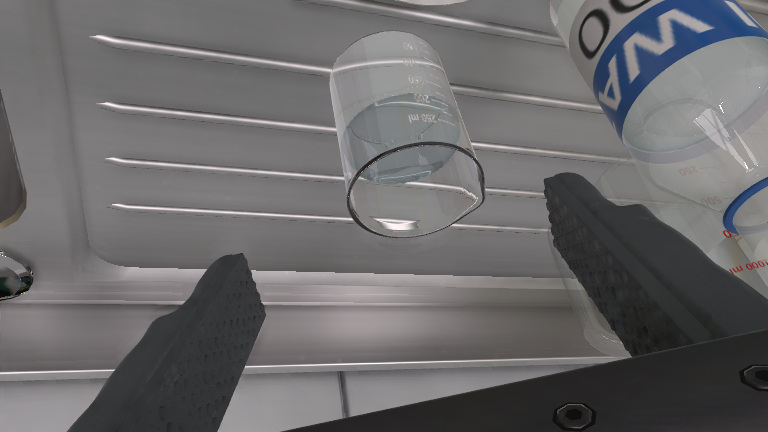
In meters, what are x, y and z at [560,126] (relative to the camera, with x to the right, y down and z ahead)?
(0.125, -0.064, 0.409)

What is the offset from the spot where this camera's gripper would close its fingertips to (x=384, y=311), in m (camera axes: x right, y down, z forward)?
(-0.004, 0.080, 0.361)

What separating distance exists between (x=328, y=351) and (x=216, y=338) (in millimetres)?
363

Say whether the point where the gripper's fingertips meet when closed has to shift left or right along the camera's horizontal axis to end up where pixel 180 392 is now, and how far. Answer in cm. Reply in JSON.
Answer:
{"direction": "left", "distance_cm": 4.9}

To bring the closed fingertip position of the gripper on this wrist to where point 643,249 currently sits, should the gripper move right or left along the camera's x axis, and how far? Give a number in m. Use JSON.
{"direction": "right", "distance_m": 0.048}

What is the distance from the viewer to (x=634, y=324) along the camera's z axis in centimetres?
11.7

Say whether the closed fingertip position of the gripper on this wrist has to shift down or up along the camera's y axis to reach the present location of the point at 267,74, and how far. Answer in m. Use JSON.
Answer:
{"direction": "up", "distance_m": 0.093}

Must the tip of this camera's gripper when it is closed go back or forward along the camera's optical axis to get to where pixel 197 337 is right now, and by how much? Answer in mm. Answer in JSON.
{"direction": "back", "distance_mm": 44}

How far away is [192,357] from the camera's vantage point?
13.6 cm

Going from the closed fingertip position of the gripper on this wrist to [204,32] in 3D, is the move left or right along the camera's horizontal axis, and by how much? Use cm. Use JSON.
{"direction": "left", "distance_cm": 10.1}

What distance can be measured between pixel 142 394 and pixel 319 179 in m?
0.297

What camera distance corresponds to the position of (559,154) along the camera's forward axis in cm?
42.9

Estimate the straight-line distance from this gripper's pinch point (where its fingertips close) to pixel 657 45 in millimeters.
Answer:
152

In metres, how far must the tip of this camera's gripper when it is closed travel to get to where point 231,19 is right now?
0.187

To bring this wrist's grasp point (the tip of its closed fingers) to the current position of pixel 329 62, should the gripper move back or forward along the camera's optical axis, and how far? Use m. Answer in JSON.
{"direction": "forward", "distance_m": 0.151}

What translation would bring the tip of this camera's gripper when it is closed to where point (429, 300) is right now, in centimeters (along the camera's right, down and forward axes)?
(3.9, 7.1, 37.3)

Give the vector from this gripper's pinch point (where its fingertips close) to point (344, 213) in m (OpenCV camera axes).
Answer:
(-0.035, -0.013, 0.260)

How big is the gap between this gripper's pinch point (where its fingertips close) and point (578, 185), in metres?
0.059

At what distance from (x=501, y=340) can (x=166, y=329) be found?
1.517 ft

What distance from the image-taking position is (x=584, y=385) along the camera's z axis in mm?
69
